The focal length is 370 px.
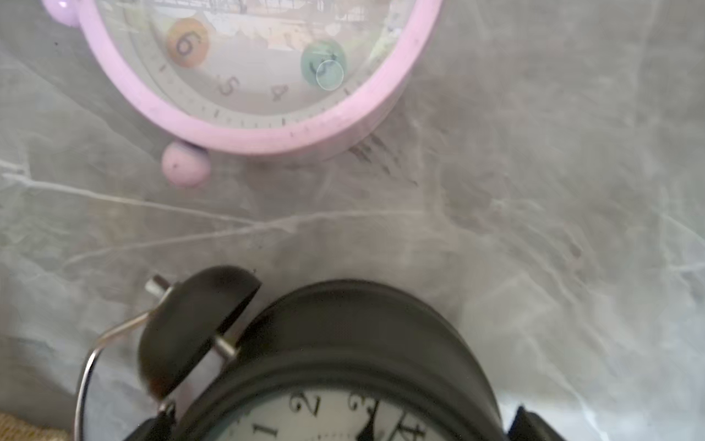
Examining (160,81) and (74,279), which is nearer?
(160,81)

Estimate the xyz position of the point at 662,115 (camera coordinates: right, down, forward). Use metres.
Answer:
(0.089, -0.028, 0.113)

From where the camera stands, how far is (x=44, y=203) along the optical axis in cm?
11.6

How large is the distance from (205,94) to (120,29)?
2.2 centimetres

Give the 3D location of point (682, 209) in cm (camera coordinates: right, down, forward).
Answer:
(9.6, -0.3, 11.5)

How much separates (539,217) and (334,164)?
64 mm

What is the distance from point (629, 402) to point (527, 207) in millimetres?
65

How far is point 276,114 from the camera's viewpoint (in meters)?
0.089

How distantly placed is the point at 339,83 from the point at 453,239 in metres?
0.056

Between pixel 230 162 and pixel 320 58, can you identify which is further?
pixel 230 162

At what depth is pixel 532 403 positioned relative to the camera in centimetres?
11.9

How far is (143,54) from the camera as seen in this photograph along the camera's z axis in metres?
0.084

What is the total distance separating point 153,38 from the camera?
0.086 meters

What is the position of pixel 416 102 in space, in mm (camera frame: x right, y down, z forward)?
(19, -33, 113)

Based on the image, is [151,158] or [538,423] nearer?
[538,423]

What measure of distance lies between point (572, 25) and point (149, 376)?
0.142 m

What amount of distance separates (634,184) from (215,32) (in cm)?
12.4

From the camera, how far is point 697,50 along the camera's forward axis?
0.367 feet

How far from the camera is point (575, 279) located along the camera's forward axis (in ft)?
0.382

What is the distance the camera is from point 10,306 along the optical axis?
0.389ft

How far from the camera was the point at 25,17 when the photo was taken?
0.113 meters
